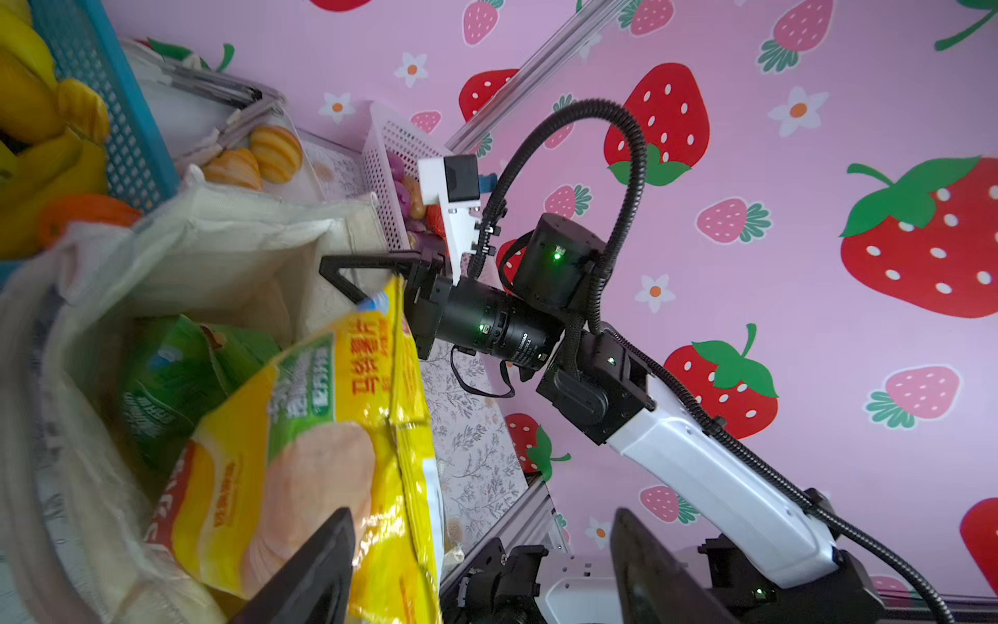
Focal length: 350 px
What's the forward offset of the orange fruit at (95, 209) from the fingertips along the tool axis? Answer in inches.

About 9.5 inches, forward only.

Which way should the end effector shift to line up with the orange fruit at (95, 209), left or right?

Left, judging by the image.

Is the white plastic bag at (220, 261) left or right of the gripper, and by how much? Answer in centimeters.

Looks like 18.9 centimeters left.

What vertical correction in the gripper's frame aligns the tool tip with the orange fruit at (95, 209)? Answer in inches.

It's 1.6 inches up in the gripper's frame.

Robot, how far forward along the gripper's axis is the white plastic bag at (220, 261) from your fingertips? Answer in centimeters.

It's 18.7 centimeters.

